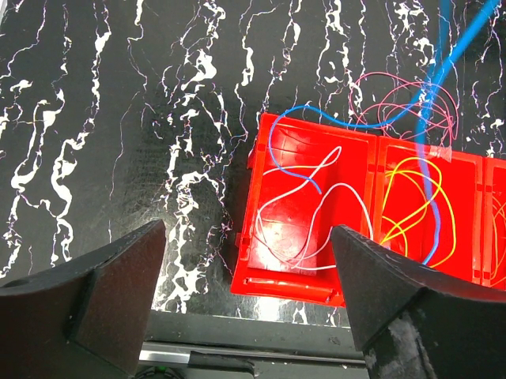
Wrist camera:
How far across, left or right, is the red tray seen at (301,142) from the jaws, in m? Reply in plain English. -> The left/right gap between the gripper fingers and the red tray seen at (301,142) measures 0.052 m to the right.
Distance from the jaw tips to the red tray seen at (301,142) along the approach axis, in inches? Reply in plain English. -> The fingertips would draw level with the red tray seen at (301,142) after a forward move of 6.9 in.
